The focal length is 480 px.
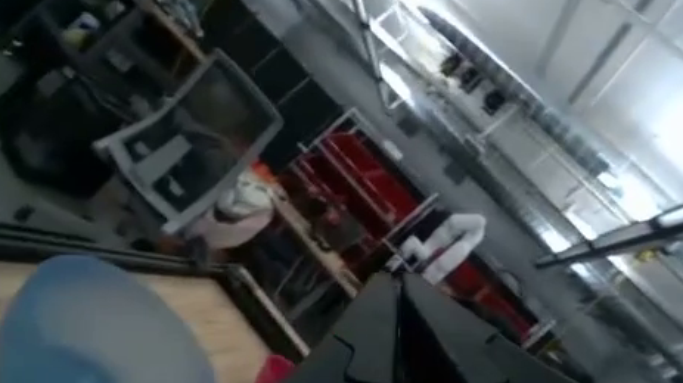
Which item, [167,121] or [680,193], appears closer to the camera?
[167,121]

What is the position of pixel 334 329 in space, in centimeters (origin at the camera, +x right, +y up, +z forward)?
(-0.1, -2.2, 7.5)

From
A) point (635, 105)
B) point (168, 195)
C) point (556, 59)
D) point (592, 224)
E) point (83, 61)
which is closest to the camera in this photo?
point (168, 195)

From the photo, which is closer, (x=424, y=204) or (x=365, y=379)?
(x=365, y=379)

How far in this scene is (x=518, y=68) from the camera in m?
3.42

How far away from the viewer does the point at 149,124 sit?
2.00 metres

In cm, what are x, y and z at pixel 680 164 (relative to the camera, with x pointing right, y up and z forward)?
(214.2, 17.3, 291.9)

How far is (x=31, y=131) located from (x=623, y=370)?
4497mm

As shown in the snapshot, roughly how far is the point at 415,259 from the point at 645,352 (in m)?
2.64

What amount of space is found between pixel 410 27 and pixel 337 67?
75.0 centimetres

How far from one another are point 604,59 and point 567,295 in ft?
6.48

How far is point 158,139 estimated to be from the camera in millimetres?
1974

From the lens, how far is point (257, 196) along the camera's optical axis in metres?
2.03

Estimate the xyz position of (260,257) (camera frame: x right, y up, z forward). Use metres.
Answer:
(-0.525, -0.430, 3.121)

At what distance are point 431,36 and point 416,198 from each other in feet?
4.57

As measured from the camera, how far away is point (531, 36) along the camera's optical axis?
324.8 centimetres

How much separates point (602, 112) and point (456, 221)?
4.830 ft

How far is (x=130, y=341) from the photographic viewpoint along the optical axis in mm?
421

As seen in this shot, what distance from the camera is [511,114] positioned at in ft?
12.78

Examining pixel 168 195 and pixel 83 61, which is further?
pixel 83 61

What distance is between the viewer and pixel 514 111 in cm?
388.8

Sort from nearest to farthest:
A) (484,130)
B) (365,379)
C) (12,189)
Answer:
(365,379)
(12,189)
(484,130)

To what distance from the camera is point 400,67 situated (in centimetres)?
433.2
